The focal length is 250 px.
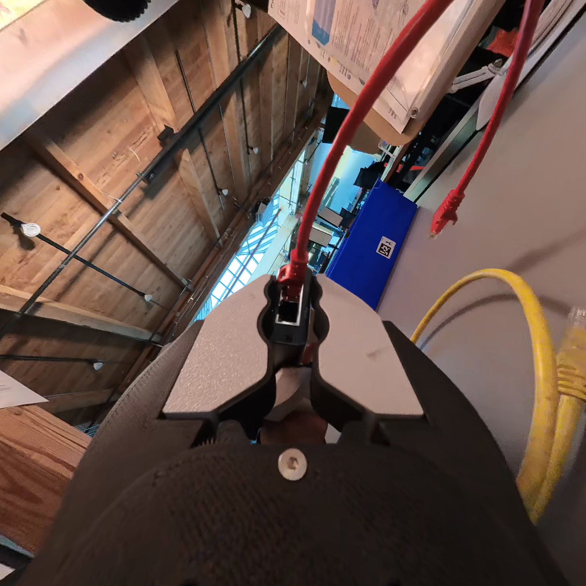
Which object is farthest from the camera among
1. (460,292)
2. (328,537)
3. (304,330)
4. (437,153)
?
(437,153)

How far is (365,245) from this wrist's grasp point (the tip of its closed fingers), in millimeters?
369

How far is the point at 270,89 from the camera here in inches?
182.44

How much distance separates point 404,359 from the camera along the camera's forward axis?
78mm

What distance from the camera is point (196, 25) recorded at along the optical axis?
2.90 m

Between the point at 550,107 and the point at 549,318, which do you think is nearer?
the point at 549,318

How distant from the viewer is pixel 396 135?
42.5cm

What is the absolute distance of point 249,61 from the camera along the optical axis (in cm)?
337.4

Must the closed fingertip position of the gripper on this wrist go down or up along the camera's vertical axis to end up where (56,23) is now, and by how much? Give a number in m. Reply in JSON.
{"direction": "up", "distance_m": 1.219}

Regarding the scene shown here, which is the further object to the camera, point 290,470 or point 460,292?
point 460,292

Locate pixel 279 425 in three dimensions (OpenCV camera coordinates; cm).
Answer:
(-1.0, 9.3, 17.3)

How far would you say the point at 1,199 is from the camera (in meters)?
2.03

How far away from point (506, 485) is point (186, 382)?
0.08 m

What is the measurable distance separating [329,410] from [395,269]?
0.43 metres

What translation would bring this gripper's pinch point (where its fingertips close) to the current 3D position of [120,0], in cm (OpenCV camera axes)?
(-60.0, -101.2, 71.2)

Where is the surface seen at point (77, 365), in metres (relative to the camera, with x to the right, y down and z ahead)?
(-3.260, 1.099, 3.727)

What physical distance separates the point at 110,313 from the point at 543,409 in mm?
4800

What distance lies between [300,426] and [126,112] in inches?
143.49

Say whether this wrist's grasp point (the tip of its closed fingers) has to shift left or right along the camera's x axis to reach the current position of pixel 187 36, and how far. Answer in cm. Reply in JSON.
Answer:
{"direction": "left", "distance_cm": 123.0}

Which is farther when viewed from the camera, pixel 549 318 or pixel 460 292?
pixel 460 292

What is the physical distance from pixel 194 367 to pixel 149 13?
2241 millimetres

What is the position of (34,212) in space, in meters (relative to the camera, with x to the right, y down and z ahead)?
(-2.411, -0.749, 2.289)

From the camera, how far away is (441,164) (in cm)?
51.3

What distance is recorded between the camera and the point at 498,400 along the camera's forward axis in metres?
0.14

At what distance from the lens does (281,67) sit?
4854mm

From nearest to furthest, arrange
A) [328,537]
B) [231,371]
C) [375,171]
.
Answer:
[328,537], [231,371], [375,171]

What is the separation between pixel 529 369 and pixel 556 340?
1.9 cm
